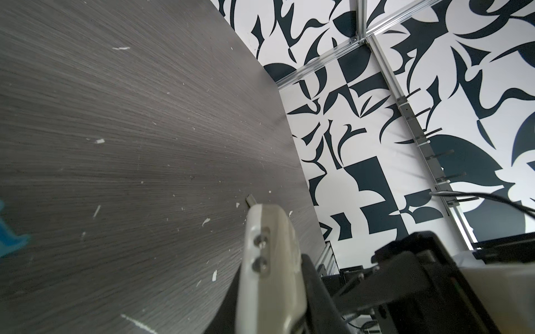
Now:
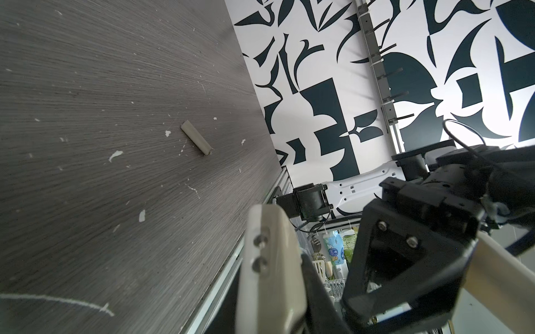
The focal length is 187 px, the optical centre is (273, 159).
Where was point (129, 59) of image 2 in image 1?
[222, 150]
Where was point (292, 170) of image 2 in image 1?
[337, 246]
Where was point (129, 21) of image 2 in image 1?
[224, 125]
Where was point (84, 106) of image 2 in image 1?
[195, 185]
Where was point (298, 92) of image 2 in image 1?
[342, 168]
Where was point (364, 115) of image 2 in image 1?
[416, 194]
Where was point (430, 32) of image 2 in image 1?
[480, 117]
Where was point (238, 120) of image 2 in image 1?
[287, 193]
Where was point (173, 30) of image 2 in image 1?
[247, 126]
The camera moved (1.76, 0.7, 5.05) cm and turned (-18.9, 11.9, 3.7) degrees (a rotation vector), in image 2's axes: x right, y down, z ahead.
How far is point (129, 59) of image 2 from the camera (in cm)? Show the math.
Match in image 1: (222, 150)
Lens distortion: small, but non-square pixels can throw off triangulation
Depth ≈ 22.4 cm
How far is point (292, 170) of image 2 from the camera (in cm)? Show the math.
Match in image 1: (337, 246)
Lens distortion: small, but non-square pixels can throw off triangulation
Depth ≈ 81.9 cm
